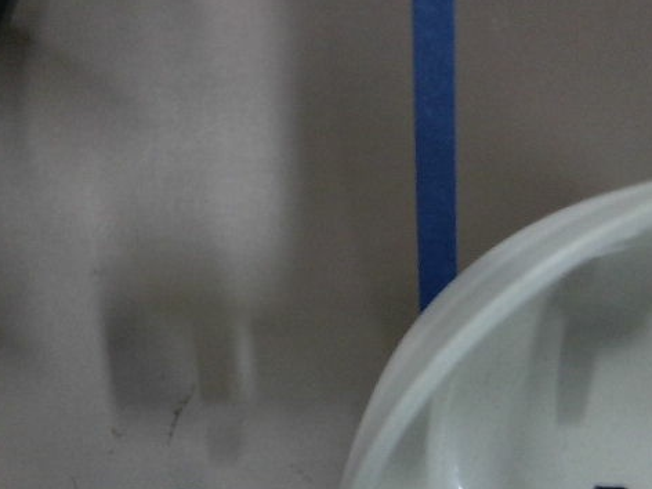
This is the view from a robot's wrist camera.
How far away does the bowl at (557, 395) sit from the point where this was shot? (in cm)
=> approximately 16.7 cm
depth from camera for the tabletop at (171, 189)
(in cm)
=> approximately 15.6 cm
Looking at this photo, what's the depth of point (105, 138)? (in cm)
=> approximately 15.3 cm
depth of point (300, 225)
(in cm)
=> approximately 15.9 cm
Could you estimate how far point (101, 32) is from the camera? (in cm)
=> approximately 14.8 cm
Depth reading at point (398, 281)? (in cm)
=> approximately 16.4 cm
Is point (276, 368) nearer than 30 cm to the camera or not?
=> yes
